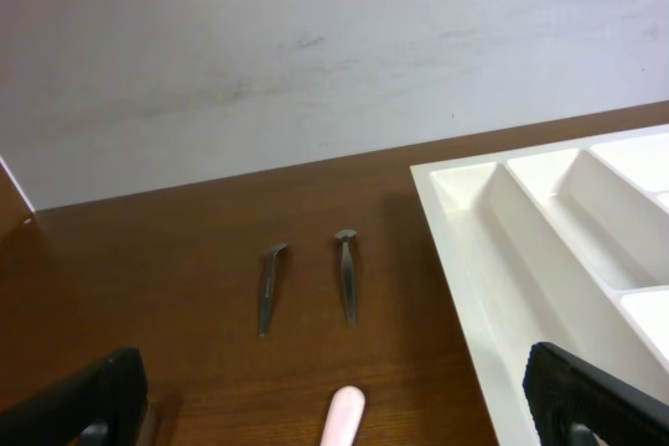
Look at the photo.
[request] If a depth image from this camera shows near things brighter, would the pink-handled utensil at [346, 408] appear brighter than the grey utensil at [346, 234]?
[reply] yes
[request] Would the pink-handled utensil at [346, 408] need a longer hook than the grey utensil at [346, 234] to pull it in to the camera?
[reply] no
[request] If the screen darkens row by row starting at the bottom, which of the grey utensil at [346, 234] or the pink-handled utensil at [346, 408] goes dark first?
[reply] the pink-handled utensil
